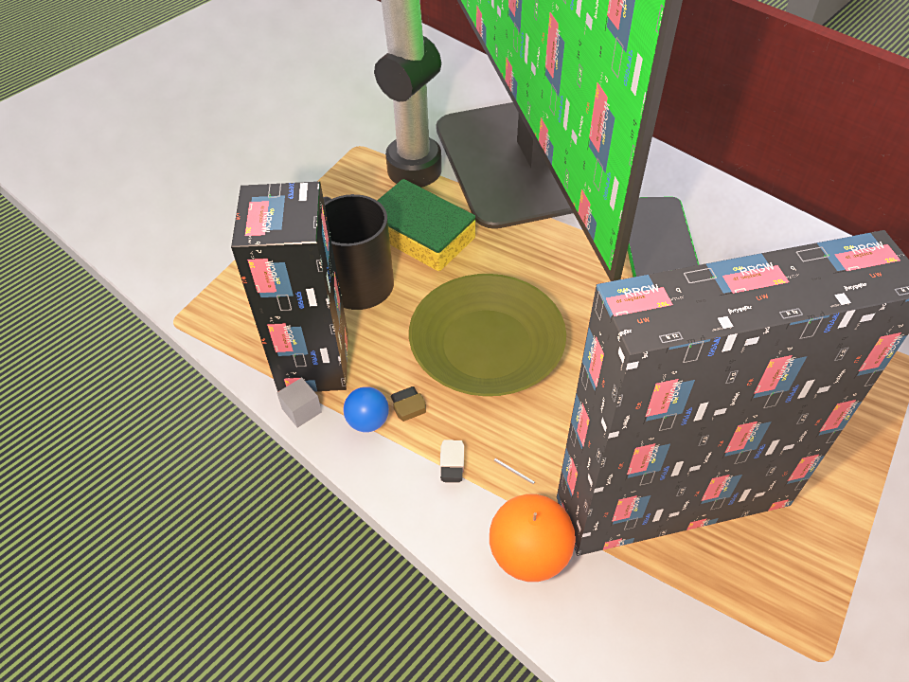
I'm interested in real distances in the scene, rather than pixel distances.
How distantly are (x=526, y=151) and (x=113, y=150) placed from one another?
53.2 centimetres

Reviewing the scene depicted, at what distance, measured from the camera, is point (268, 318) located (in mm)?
706

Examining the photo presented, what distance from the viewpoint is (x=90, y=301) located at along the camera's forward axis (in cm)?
169.4

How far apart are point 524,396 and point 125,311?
117.0 centimetres

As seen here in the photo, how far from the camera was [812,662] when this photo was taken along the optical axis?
0.631 m

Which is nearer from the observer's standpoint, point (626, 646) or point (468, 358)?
point (626, 646)

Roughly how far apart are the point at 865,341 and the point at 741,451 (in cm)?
12.8

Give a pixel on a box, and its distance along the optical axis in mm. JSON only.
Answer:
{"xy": [724, 385], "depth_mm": 518}

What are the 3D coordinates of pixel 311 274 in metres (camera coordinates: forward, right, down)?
(0.665, -0.119, -0.055)

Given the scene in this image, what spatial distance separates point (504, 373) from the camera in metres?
0.803

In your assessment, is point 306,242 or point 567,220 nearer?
point 306,242

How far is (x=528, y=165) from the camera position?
39.10 inches

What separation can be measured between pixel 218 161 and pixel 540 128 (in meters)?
0.416

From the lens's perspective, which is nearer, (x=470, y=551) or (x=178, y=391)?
(x=470, y=551)

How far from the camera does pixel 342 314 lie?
0.797 m

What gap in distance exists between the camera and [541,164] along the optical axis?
0.989 m

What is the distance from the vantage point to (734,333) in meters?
0.474

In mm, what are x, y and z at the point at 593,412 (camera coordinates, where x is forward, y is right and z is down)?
(559, 97, 50)
